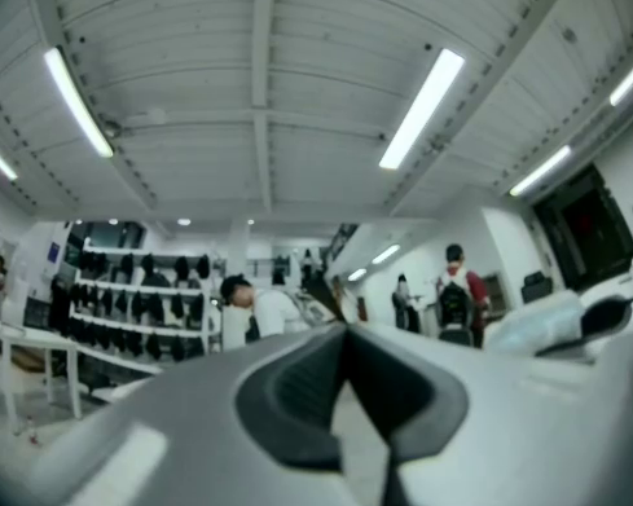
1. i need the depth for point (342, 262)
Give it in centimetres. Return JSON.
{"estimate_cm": 536}
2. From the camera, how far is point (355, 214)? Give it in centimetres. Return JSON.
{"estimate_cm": 315}
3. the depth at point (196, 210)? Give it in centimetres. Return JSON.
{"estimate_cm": 275}
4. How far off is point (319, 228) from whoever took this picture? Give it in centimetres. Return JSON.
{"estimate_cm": 520}
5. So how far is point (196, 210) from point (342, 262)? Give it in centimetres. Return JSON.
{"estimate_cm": 376}
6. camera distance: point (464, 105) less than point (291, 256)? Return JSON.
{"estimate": true}
